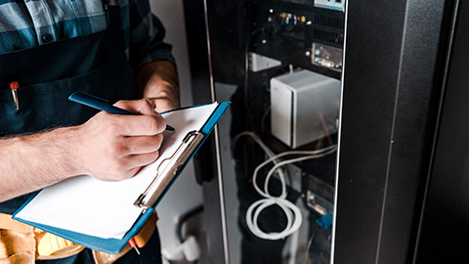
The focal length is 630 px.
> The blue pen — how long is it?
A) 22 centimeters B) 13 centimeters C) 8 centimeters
B) 13 centimeters
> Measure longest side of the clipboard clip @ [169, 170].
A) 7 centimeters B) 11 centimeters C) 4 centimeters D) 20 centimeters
B) 11 centimeters
